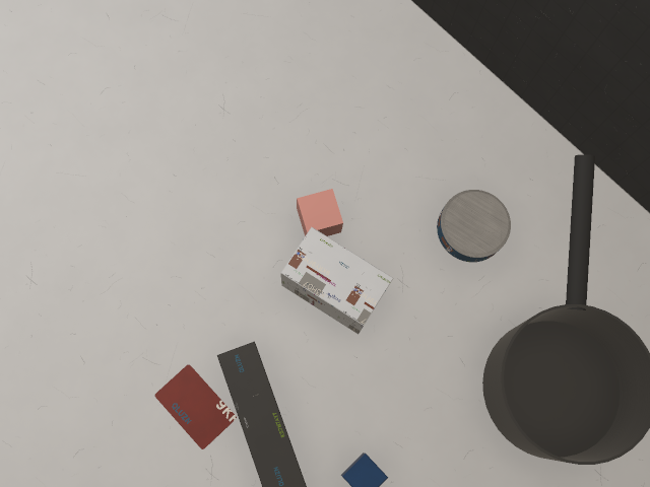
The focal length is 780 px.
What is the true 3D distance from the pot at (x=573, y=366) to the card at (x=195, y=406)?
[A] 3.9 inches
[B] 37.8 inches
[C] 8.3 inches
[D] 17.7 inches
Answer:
D
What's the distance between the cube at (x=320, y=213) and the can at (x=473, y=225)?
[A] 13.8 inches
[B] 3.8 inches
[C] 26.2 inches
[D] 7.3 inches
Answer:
D
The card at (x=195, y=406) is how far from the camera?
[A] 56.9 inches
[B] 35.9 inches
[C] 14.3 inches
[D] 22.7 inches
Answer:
B
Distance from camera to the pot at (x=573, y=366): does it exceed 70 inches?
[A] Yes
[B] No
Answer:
B
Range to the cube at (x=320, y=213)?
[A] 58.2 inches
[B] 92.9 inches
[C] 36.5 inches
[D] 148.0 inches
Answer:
C
